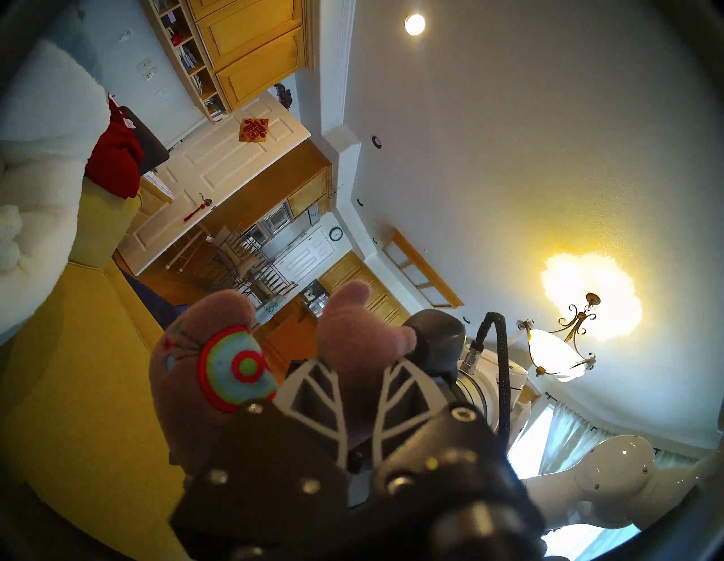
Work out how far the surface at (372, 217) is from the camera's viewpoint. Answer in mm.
4644 mm, roughly.

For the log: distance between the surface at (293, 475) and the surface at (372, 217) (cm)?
Roughly 472.0 cm in a straight line.

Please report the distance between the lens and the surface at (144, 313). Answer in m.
0.752 m, roughly.

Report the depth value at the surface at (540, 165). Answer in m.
The camera is 1.703 m from the surface at (540, 165).

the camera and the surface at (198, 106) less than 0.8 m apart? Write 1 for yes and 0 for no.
0

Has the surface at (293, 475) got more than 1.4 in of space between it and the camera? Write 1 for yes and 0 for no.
1

